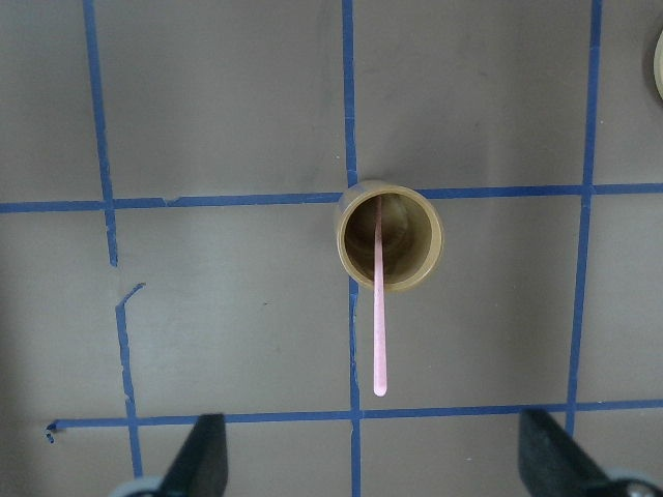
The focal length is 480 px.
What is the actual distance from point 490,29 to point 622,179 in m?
0.200

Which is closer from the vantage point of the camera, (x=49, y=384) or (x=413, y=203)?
(x=413, y=203)

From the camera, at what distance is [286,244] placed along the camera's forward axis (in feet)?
1.610

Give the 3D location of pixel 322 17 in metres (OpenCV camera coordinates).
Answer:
(-0.010, -0.217, 0.451)

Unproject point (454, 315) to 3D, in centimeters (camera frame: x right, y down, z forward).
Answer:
(12.7, 7.0, 50.7)

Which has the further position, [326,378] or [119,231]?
[326,378]

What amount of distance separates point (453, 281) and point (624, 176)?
0.653ft

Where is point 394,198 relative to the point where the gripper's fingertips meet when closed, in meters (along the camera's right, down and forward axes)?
(0.047, -0.107, 0.310)

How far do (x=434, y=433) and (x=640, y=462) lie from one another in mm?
240

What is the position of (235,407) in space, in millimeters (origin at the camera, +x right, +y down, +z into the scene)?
(-106, 172, 523)

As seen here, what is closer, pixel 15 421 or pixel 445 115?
pixel 445 115

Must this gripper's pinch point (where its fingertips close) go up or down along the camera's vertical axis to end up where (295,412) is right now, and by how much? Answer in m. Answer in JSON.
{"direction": "down", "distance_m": 0.121}

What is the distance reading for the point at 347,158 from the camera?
47.6 cm

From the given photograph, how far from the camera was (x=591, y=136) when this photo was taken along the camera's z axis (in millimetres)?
474

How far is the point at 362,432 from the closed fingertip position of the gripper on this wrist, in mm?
397

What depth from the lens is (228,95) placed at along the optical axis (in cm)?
46.4

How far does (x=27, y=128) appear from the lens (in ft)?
1.533

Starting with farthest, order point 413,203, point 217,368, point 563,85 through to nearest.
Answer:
1. point 217,368
2. point 563,85
3. point 413,203

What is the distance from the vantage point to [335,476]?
21.24 inches

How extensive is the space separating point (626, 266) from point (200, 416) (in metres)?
0.479

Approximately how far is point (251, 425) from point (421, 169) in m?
0.328

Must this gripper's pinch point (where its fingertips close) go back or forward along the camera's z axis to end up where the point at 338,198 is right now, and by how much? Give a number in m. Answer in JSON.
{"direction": "forward", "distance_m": 0.323}

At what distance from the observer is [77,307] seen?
0.500 meters

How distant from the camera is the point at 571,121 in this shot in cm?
47.2

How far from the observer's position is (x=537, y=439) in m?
0.132

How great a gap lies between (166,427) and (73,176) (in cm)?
28.2

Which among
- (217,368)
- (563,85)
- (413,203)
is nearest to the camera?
(413,203)
